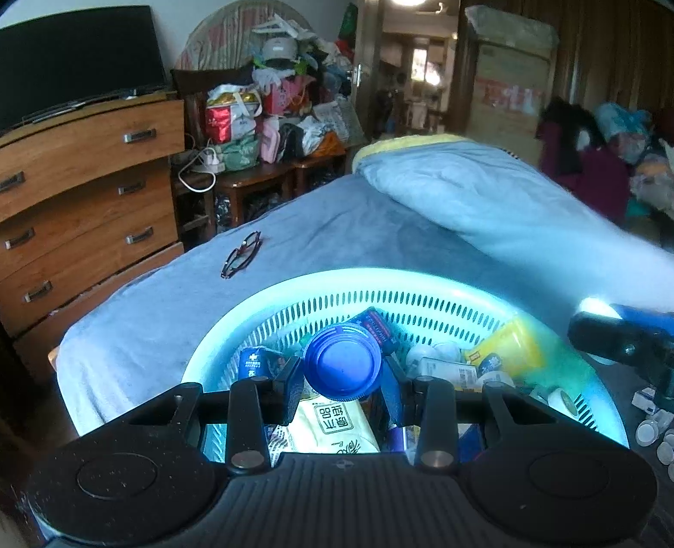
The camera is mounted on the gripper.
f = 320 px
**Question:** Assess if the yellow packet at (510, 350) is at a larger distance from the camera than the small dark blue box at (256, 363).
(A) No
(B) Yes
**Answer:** (B)

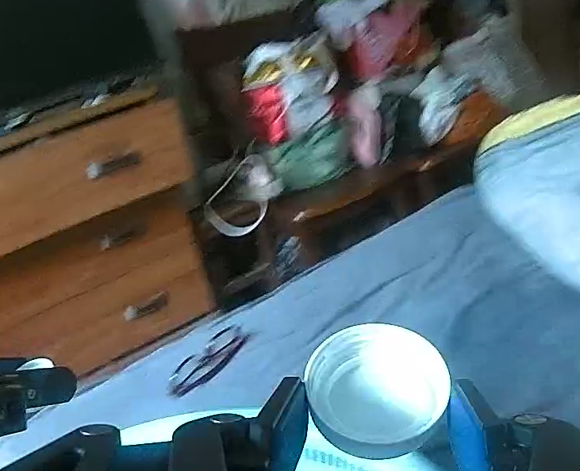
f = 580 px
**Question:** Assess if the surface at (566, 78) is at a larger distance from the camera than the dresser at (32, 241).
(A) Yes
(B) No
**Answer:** (A)

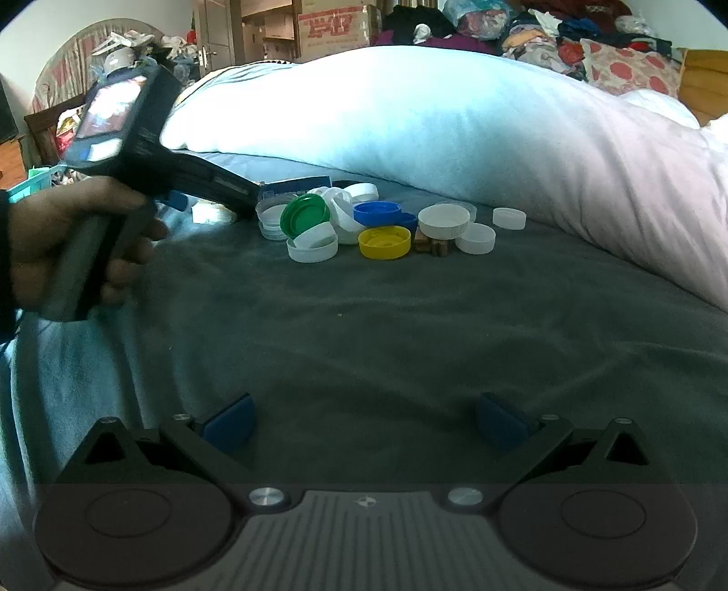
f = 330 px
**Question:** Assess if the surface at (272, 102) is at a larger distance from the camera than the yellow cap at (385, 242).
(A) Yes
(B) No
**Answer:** (A)

